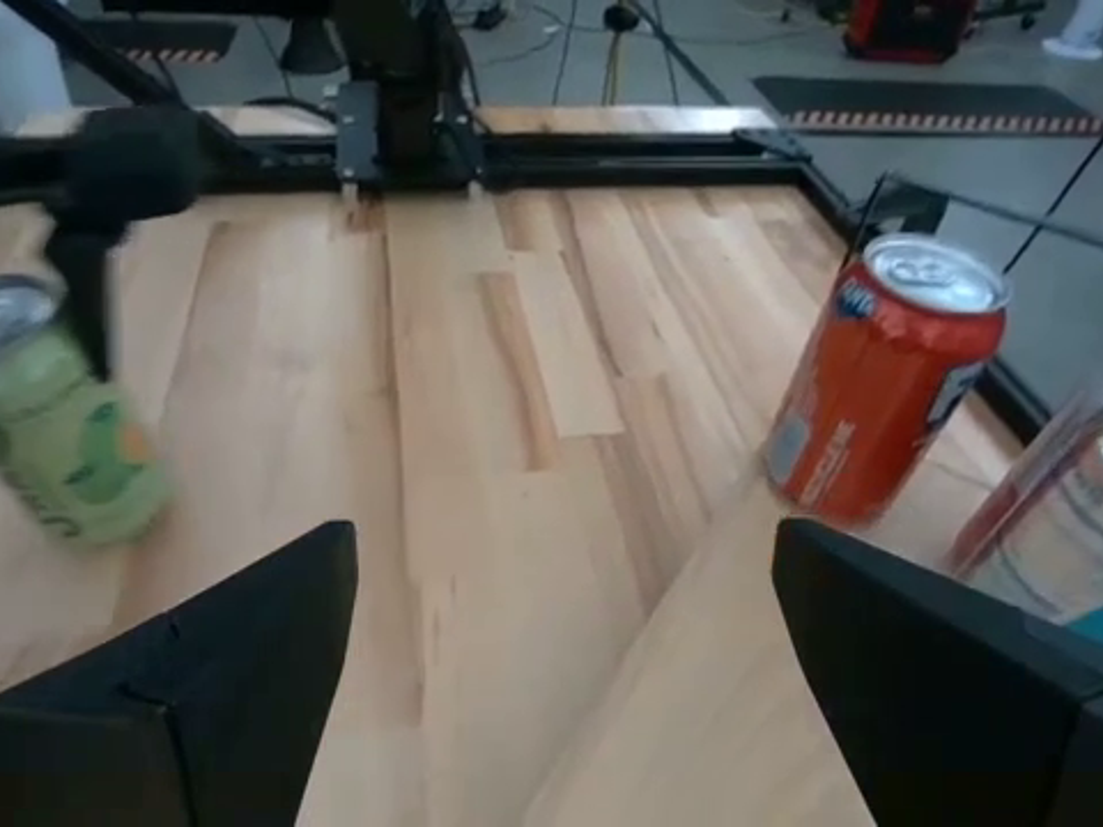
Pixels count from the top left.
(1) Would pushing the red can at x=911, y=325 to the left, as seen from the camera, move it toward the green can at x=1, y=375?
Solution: yes
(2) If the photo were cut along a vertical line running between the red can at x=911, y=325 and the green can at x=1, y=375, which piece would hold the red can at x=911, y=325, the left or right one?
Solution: right
